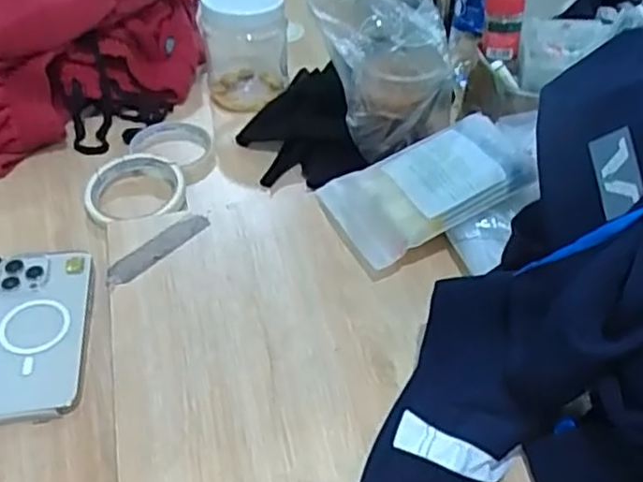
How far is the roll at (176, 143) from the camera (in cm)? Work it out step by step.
Opposite edges: (140, 130), (211, 167)
Actual size ≈ 8.7 cm
Size in pixels = √((211 − 140)² + (167 − 130)²) = 80 px
Focal length ≈ 680 px
Depth = focal length × actual size / size in pixels = 680 × 8.7 / 80 = 73.9 cm
